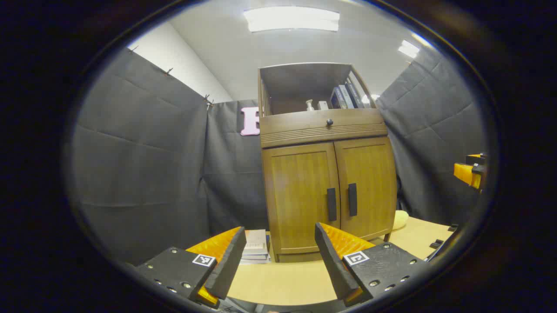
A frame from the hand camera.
Is it point (238, 200) or point (300, 150) that's farther from the camera?
[A] point (238, 200)
[B] point (300, 150)
[A] point (238, 200)
Need the farther of point (223, 140) and point (313, 182) from the camera.
[A] point (313, 182)
[B] point (223, 140)
[B] point (223, 140)
Give me the range from the camera to the shoe cabinet at (326, 174).
[A] 21.1 centimetres
[B] 41.1 centimetres
[B] 41.1 centimetres
Please tell me the depth of point (270, 147) as seen from the camera.
[A] 16.9 centimetres
[B] 43.2 centimetres
[C] 10.6 centimetres
[D] 27.0 centimetres
[B] 43.2 centimetres
Quick sanity check: point (222, 168) more than 66 centimetres out from the camera?
[A] No
[B] Yes
[B] Yes
The shoe cabinet at (326, 174) and point (300, 150): distance?
[A] 5.5 centimetres
[B] 11.7 centimetres
[B] 11.7 centimetres
what is distance of point (343, 101) to the camera
[A] 32.9 centimetres
[B] 13.4 centimetres
[C] 21.0 centimetres
[D] 51.6 centimetres
[D] 51.6 centimetres
